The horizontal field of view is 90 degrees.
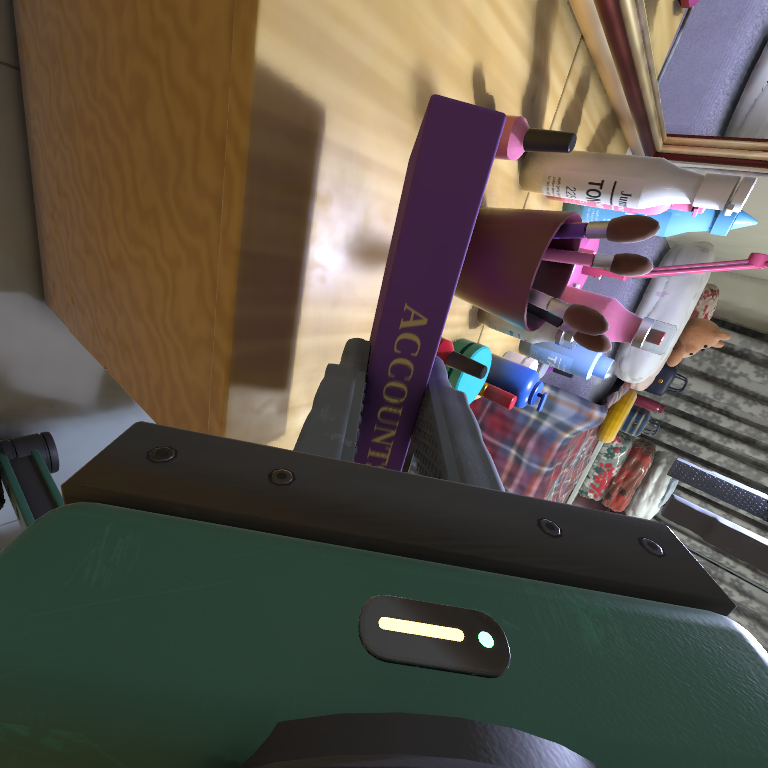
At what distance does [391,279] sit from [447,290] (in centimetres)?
2.0

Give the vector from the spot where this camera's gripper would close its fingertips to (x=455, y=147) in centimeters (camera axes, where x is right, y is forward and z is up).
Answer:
(1.8, -7.1, 6.4)

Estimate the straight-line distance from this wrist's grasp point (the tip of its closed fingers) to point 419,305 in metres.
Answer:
0.057

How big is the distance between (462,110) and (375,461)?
125 mm

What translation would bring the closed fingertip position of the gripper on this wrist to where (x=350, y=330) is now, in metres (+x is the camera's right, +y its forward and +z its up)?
(-0.031, 0.128, 0.037)

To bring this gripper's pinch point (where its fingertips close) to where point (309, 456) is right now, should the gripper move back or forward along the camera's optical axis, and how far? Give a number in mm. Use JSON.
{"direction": "back", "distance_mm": 111}

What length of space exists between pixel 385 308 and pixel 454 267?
1.06 inches

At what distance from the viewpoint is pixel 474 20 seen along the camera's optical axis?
276 mm

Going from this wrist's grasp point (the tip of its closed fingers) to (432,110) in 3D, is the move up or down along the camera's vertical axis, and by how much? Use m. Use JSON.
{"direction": "up", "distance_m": 0.072}

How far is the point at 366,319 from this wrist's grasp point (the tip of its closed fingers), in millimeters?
147

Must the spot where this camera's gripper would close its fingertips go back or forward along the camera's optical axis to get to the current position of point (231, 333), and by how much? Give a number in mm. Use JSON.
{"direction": "forward", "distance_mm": 46}

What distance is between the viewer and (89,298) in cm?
39.5

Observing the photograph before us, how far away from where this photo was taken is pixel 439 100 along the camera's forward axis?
11.0 centimetres

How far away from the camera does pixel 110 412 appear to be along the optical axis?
637mm

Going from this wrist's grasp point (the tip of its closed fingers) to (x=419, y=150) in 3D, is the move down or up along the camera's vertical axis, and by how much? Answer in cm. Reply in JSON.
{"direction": "up", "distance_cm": 6.3}

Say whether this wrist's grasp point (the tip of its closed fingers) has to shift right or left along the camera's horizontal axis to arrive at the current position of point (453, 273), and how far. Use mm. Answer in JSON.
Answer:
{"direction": "right", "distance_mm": 20}

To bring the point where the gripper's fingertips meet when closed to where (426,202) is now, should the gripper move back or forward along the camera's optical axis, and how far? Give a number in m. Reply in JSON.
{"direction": "back", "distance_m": 0.065}

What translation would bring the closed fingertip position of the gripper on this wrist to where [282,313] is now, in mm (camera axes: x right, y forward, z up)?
(-71, 68, 40)

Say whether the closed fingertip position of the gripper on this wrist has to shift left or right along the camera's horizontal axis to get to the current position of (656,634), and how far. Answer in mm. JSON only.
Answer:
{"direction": "right", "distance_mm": 36}

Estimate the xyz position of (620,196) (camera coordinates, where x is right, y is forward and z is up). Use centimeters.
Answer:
(22.9, 36.9, 18.1)
